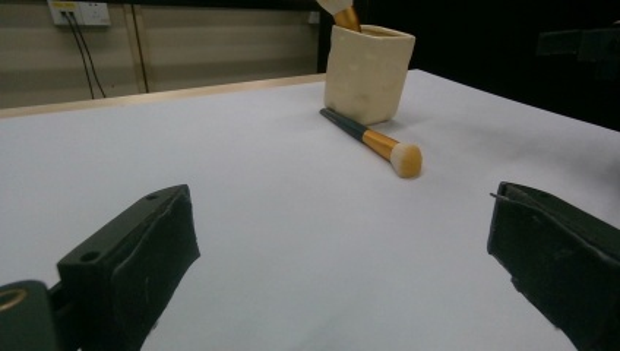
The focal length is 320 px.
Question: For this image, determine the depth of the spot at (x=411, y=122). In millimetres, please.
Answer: 439 millimetres

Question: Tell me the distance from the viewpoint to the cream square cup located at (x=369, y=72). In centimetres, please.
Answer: 36.2 centimetres

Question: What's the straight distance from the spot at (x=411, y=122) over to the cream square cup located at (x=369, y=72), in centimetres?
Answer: 11.4 centimetres

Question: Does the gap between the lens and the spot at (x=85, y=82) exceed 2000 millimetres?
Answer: no

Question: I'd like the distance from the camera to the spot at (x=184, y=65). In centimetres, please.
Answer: 145.3 centimetres

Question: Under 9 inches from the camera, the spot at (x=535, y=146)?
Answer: no

